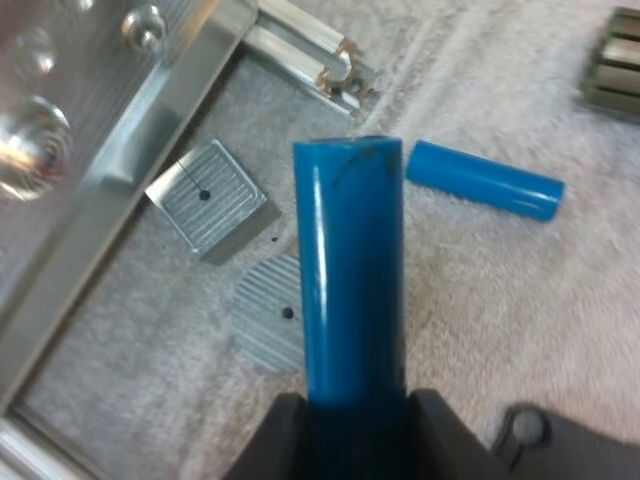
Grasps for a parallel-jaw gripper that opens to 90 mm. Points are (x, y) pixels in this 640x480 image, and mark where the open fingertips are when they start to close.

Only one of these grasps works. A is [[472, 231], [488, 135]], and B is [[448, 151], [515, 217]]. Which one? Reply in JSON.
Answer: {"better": "A", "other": "too_narrow"}

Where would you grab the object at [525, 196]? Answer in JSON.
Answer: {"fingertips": [[466, 228], [496, 139]]}

